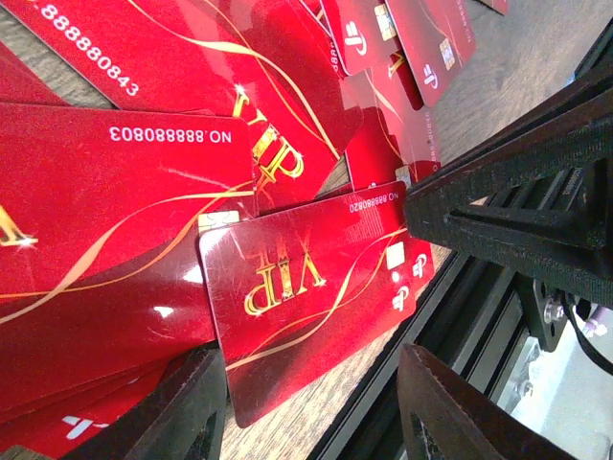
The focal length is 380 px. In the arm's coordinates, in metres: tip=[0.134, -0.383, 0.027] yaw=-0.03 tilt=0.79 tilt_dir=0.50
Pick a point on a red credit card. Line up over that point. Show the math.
Red credit card: at (309, 282)
Going straight down, the gripper lands at: (276, 352)
Error right in the image ≈ 0.012 m
Error up in the image ≈ 0.018 m
Image right, in the arm's axes = (cos(yaw), sin(yaw)) = (cos(-0.03), sin(-0.03)) = (1.000, -0.030)
Image up, in the arm's axes = (-sin(yaw), cos(yaw)) = (0.030, 1.000)
Move = error right × image right + error up × image up = 0.012 × (1.000, -0.030) + 0.018 × (0.030, 1.000) = (0.013, 0.018) m
New position = tip + move = (0.134, -0.383) + (0.013, 0.018) = (0.147, -0.365) m
Length of the move = √(0.013² + 0.018²) = 0.022 m
Lined up to begin with (within 0.02 m)? 0.022 ≥ 0.02, so no
